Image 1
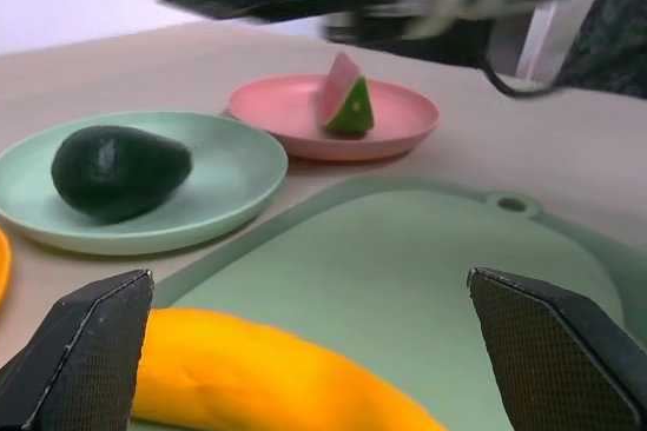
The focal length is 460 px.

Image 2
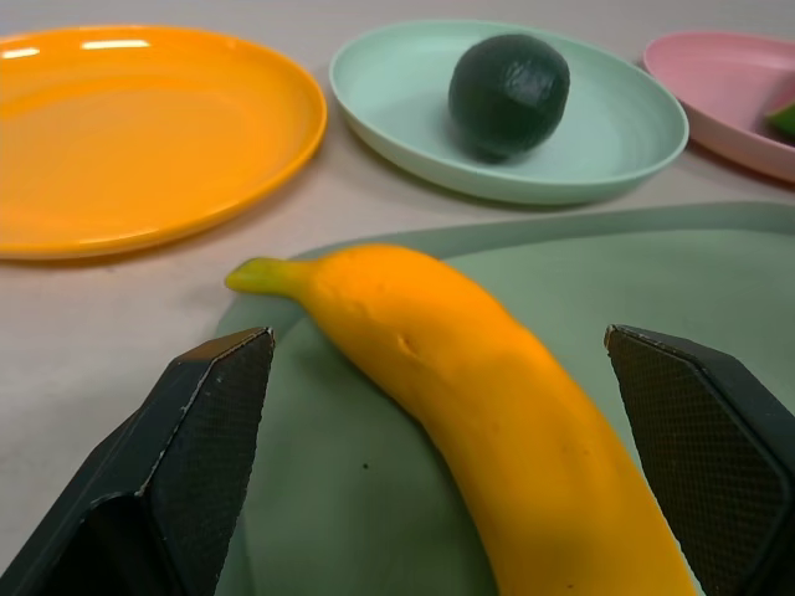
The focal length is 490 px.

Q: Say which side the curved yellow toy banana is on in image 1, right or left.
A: left
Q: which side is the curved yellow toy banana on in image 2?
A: right
